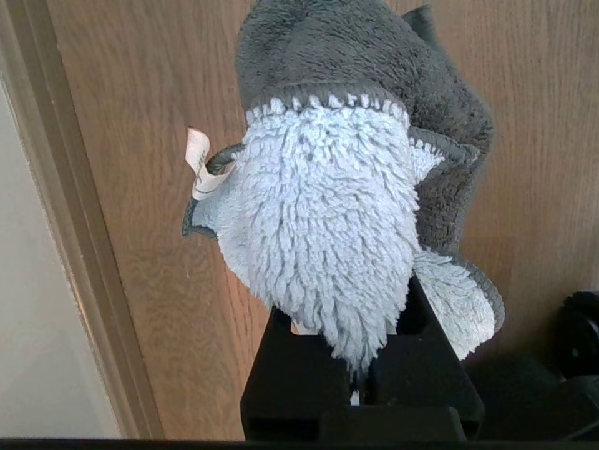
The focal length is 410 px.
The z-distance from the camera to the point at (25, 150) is 15 inches.
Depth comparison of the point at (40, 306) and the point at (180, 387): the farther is the point at (180, 387).
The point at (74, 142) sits 17 inches from the camera.
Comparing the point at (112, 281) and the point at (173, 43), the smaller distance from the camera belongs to the point at (173, 43).
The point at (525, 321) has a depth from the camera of 21 inches.
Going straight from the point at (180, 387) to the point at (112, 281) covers 8 inches.
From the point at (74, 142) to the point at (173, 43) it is 6 inches.
